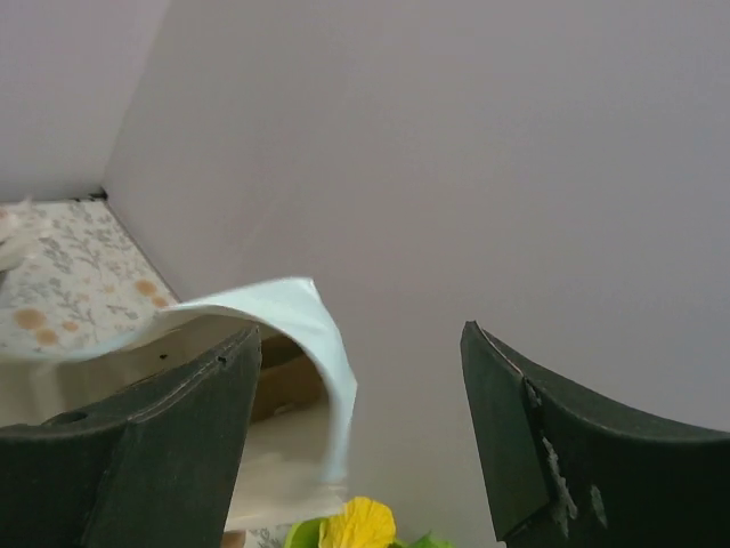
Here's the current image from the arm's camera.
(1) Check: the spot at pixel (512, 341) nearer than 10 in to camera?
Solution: No
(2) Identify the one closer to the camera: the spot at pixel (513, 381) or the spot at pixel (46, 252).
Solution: The spot at pixel (513, 381)
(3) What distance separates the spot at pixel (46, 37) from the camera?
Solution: Around 26.6 in
